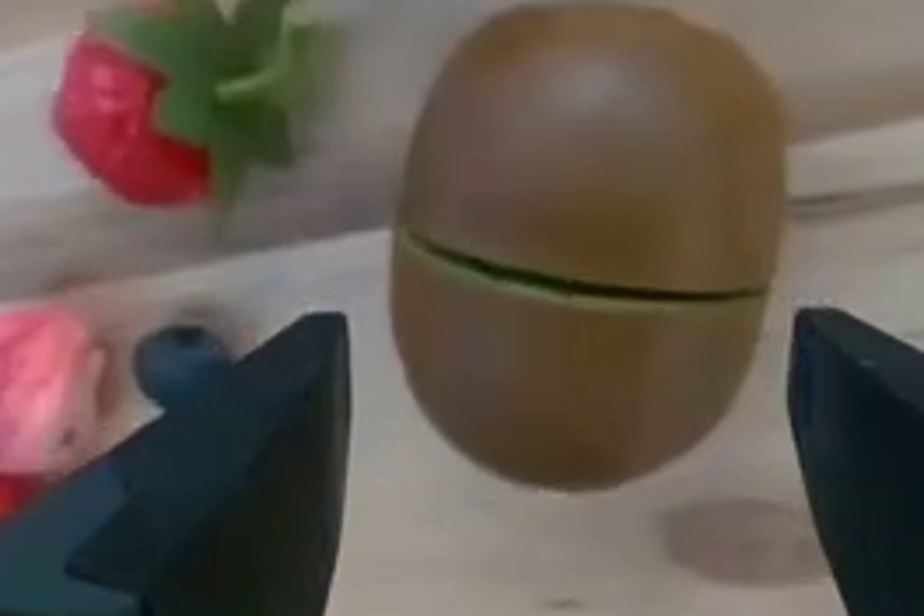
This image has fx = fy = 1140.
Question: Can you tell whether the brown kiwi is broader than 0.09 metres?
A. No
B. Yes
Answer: A

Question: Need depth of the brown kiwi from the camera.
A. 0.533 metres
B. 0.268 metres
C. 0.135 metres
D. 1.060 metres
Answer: C

